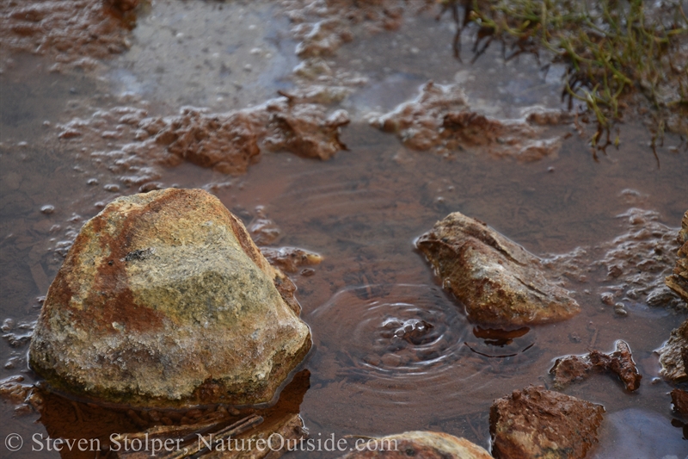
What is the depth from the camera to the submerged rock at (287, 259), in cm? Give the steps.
Edges: (264, 257), (322, 257)
Physical size across the line of sight ≈ 30.4 cm
Apparent size = 322 − 264 = 58 px
Focal length ≈ 650 px
Depth = focal length × physical size ÷ apparent size = 650 × 30.4 ÷ 58 = 340.7 cm
